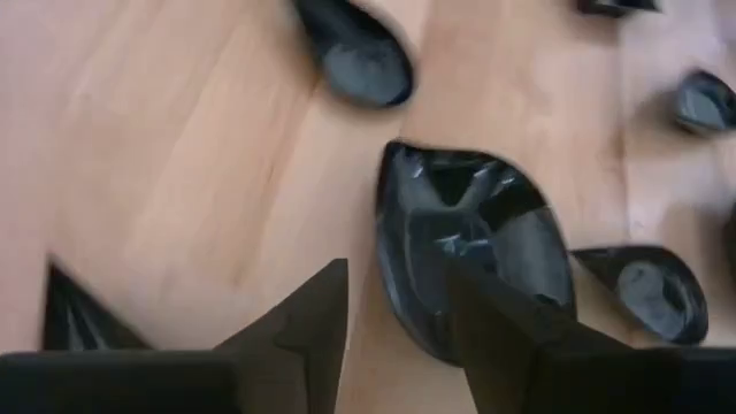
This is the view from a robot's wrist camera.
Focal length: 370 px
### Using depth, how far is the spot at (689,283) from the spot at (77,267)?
approx 27.4 cm

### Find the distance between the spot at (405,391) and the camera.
14.5 cm.

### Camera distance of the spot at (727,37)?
That's 28.9 cm.

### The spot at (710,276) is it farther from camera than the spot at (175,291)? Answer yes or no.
Yes.

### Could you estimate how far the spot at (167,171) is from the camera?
I'd estimate 14.8 cm.

